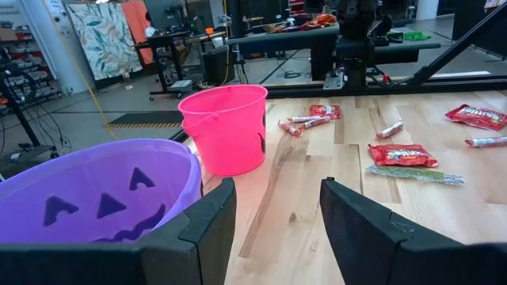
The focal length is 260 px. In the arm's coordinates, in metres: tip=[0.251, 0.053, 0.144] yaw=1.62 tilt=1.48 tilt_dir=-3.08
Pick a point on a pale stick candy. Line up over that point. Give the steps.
Pale stick candy: pixel (421, 174)
Spot straight below the gripper: below the picture
Offset right in the picture ≈ 0.204 m
Offset up in the picture ≈ 0.212 m
Picture right, in the arm's axes = (cos(yaw), sin(yaw)) = (cos(1.62), sin(1.62)) = (-0.049, 0.999)
Picture up, in the arm's axes = (-sin(yaw), cos(yaw)) = (-0.999, -0.049)
Move = offset right · picture right + offset up · picture up = 0.204 · (-0.049, 0.999) + 0.212 · (-0.999, -0.049) = (-0.222, 0.193) m
Goal = tip + move = (0.251, 0.053) + (-0.222, 0.193) = (0.029, 0.246) m
Distance to move = √((-0.222)² + 0.193²) = 0.294 m
Lined up to begin with (within 0.02 m)? 0.294 ≥ 0.02, so no
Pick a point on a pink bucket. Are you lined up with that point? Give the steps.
Pink bucket: pixel (238, 142)
Spot straight below the gripper: below the picture
Offset right in the picture ≈ -0.047 m
Offset up in the picture ≈ 0.260 m
Picture right, in the arm's axes = (cos(yaw), sin(yaw)) = (cos(1.62), sin(1.62)) = (-0.049, 0.999)
Picture up, in the arm's axes = (-sin(yaw), cos(yaw)) = (-0.999, -0.049)
Move = offset right · picture right + offset up · picture up = -0.047 · (-0.049, 0.999) + 0.260 · (-0.999, -0.049) = (-0.257, -0.060) m
Goal = tip + move = (0.251, 0.053) + (-0.257, -0.060) = (-0.006, -0.007) m
Distance to move = √((-0.257)² + (-0.060)²) = 0.264 m
Lined up (within 0.02 m)? 0.264 ≥ 0.02, so no
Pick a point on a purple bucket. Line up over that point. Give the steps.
Purple bucket: pixel (104, 193)
Spot straight below the gripper: below the picture
Offset right in the picture ≈ -0.171 m
Offset up in the picture ≈ 0.120 m
Picture right, in the arm's axes = (cos(yaw), sin(yaw)) = (cos(1.62), sin(1.62)) = (-0.049, 0.999)
Picture up, in the arm's axes = (-sin(yaw), cos(yaw)) = (-0.999, -0.049)
Move = offset right · picture right + offset up · picture up = -0.171 · (-0.049, 0.999) + 0.120 · (-0.999, -0.049) = (-0.112, -0.177) m
Goal = tip + move = (0.251, 0.053) + (-0.112, -0.177) = (0.139, -0.124) m
Distance to move = √((-0.112)² + (-0.177)²) = 0.209 m
Lined up to begin with (within 0.02 m)? 0.209 ≥ 0.02, so no
